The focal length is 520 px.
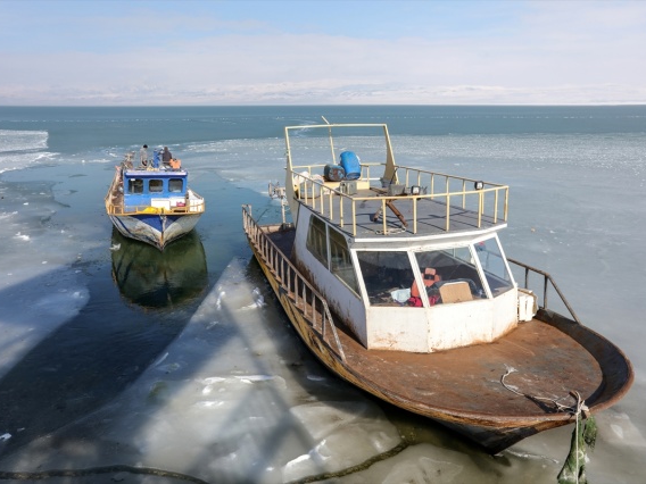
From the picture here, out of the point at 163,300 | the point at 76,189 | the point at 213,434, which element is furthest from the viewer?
the point at 76,189

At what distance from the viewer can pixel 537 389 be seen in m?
7.64

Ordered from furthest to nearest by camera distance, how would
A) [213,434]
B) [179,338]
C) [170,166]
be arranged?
[170,166] > [179,338] > [213,434]

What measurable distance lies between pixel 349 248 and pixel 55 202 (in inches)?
956

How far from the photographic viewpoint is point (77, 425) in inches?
347

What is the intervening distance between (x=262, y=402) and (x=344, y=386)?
157 centimetres

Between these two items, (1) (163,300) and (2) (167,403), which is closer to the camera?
(2) (167,403)

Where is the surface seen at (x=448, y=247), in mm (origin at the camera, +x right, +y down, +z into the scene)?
(2138, 88, 8906)

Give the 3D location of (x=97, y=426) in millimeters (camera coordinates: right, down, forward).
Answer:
(-3826, 3132, 8742)

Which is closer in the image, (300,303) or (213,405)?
(213,405)

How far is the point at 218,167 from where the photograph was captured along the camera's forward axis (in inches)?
1613

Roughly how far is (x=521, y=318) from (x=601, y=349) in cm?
153

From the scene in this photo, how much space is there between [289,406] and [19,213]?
21.8 m

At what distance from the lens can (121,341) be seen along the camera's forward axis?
12378 mm

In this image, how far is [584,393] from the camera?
752 cm

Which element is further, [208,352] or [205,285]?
[205,285]

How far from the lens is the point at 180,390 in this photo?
32.3ft

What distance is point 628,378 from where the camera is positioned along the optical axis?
7.35m

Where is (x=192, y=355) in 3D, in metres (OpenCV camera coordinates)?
(-2.85, 2.47, 11.32)

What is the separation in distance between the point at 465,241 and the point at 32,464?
25.5 feet

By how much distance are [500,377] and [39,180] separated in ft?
119

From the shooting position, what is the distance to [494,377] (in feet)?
26.0

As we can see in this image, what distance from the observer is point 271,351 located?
448 inches
